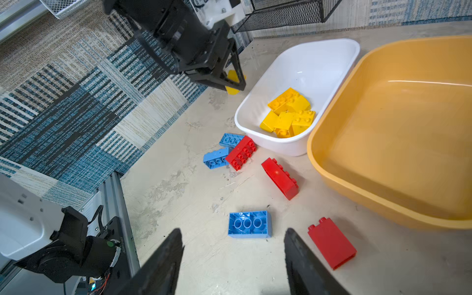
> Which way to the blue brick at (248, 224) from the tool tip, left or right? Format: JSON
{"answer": "right"}
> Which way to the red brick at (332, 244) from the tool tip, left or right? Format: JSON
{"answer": "right"}
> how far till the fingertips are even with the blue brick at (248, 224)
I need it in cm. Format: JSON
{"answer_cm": 12.2}
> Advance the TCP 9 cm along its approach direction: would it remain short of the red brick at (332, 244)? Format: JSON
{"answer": false}
